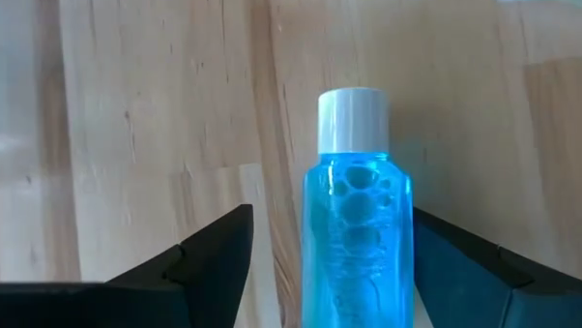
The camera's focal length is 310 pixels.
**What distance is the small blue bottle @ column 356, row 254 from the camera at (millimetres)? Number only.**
85

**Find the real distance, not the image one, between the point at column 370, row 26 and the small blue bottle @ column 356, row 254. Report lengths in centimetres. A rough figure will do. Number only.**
8

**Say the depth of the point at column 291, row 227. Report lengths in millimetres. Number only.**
111

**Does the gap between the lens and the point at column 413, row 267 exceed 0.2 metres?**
no

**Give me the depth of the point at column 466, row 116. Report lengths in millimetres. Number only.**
99

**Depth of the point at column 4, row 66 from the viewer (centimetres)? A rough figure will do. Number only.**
15

